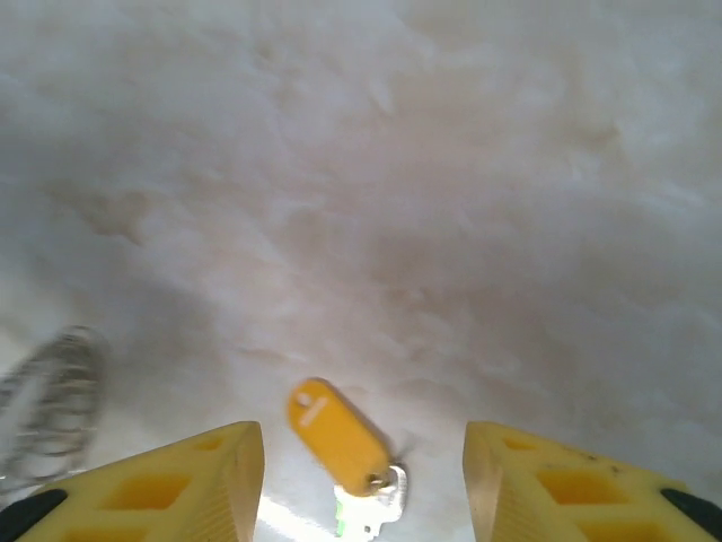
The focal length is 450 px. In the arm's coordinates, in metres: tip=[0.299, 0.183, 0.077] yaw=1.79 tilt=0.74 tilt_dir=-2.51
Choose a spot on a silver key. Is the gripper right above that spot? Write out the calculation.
Silver key: pixel (362, 516)
Spot straight below the gripper: (430, 415)
Gap right in the image ≈ -0.026 m
Gap up in the image ≈ -0.035 m
Image right, in the arm's axes = (cos(yaw), sin(yaw)) = (cos(1.79), sin(1.79)) = (-0.217, 0.976)
Image up, in the arm's axes = (-sin(yaw), cos(yaw)) = (-0.976, -0.217)
Move = gap right × image right + gap up × image up = -0.026 × (-0.217, 0.976) + (-0.035) × (-0.976, -0.217) = (0.040, -0.018) m
Target = tip + move = (0.299, 0.183) + (0.040, -0.018) = (0.339, 0.165) m
Distance to move = √(0.040² + (-0.018)²) = 0.044 m
Lined up (within 0.02 m)? 0.044 ≥ 0.02, so no
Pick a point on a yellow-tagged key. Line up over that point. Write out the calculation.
Yellow-tagged key: pixel (340, 439)
Spot straight below the gripper: (430, 415)
Gap right in the image ≈ -0.034 m
Gap up in the image ≈ -0.009 m
Image right, in the arm's axes = (cos(yaw), sin(yaw)) = (cos(1.79), sin(1.79)) = (-0.217, 0.976)
Image up, in the arm's axes = (-sin(yaw), cos(yaw)) = (-0.976, -0.217)
Move = gap right × image right + gap up × image up = -0.034 × (-0.217, 0.976) + (-0.009) × (-0.976, -0.217) = (0.016, -0.031) m
Target = tip + move = (0.299, 0.183) + (0.016, -0.031) = (0.315, 0.152) m
Distance to move = √(0.016² + (-0.031)²) = 0.035 m
Lined up before moving (within 0.02 m)? 0.035 ≥ 0.02, so no
